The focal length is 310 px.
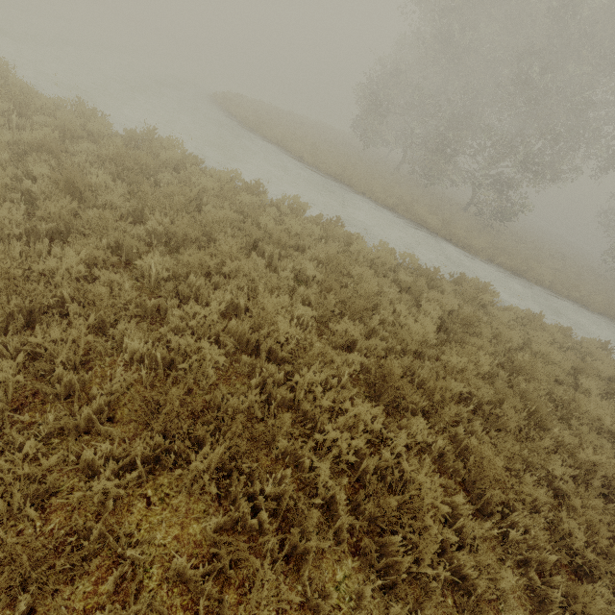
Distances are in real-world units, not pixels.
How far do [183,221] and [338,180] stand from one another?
1331cm

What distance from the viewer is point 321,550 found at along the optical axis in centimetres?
288

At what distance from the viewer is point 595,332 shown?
13289 mm

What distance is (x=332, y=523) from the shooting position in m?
3.10

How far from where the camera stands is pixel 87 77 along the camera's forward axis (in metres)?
14.1

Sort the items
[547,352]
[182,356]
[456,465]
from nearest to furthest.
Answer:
[182,356]
[456,465]
[547,352]

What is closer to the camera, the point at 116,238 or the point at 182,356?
the point at 182,356

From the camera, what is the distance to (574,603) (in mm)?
2979

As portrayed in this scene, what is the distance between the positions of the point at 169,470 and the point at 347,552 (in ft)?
6.13

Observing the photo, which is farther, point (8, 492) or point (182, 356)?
point (182, 356)

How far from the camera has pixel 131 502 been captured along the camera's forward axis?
2.61 meters

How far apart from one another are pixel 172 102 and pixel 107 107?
19.6 feet

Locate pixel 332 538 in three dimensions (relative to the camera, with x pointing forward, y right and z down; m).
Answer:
(2.82, 0.22, 2.12)

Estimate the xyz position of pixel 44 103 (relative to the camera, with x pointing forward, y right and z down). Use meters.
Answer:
(7.41, -6.33, -4.92)

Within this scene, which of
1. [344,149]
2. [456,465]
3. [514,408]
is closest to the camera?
[456,465]

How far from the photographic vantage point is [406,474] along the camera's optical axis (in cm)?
336

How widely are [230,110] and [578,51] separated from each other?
19324 millimetres

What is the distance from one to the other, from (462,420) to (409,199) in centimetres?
1569

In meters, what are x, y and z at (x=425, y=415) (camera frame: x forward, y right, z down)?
(4.87, 1.86, 1.71)

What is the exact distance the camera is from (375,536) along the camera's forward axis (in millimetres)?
3158

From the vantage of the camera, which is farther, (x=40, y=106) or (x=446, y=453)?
(x=40, y=106)

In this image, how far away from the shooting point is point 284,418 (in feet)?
10.7

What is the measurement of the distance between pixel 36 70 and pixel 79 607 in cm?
1736
